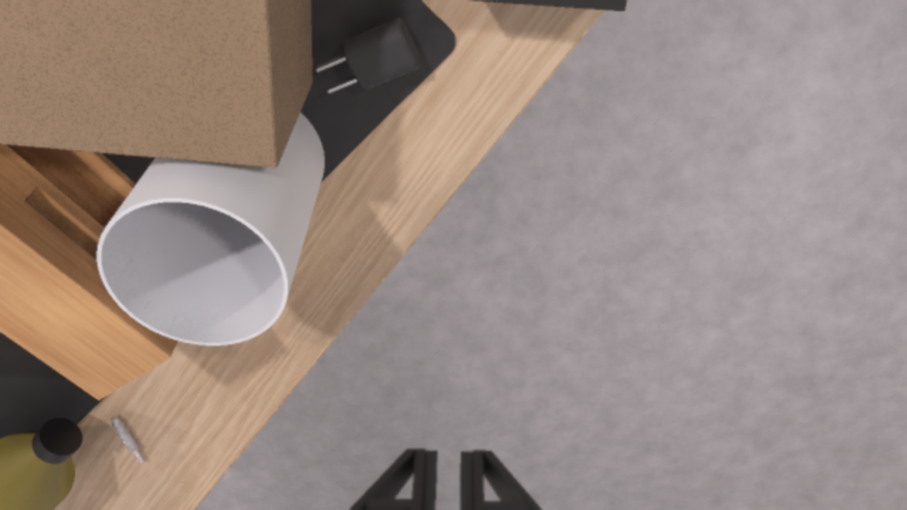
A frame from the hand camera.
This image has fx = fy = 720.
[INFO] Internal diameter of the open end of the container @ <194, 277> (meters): 0.081
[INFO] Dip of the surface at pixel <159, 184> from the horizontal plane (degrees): 90
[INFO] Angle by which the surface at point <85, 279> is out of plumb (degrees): 1
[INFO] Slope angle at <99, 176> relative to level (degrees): 0
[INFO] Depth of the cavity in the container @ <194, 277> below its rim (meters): 0.111
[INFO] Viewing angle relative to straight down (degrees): 36
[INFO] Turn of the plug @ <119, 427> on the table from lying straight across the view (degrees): 81
